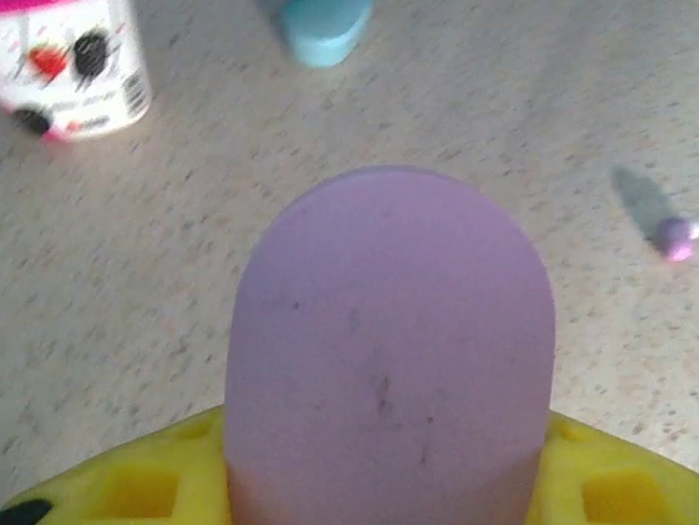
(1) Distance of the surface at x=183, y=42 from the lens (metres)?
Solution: ~0.32 m.
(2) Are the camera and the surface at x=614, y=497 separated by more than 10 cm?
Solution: No.
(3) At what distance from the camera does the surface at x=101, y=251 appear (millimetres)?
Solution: ~260 mm.
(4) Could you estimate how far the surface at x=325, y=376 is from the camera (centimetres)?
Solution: ~7 cm.
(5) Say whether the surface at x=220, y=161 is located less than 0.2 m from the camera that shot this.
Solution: No.
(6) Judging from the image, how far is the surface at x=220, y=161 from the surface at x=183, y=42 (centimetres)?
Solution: ~9 cm.
